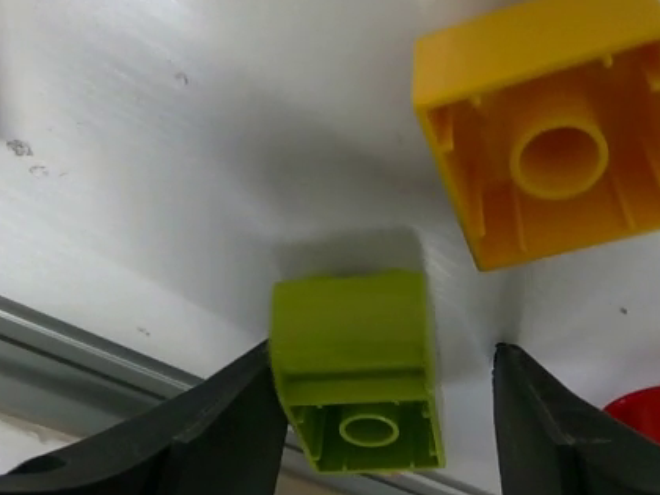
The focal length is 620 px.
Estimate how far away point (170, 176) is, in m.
0.113
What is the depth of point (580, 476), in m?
0.073
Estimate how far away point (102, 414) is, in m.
0.175
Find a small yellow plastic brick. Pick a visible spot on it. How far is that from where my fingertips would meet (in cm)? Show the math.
Where the fingertips would meet: pixel (384, 354), depth ≈ 14.9 cm
Small yellow plastic brick: pixel (547, 98), depth ≈ 8.1 cm
Forward = object depth − fingertip depth = 8.1 − 14.9 = -6.8 cm
Right of the fingertips ≈ 2.4 cm
Down from the fingertips ≈ -4.1 cm
Distance = √(forward² + right² + down²) = √((-6.8)² + 2.4² + (-4.1)²) = 8.3 cm
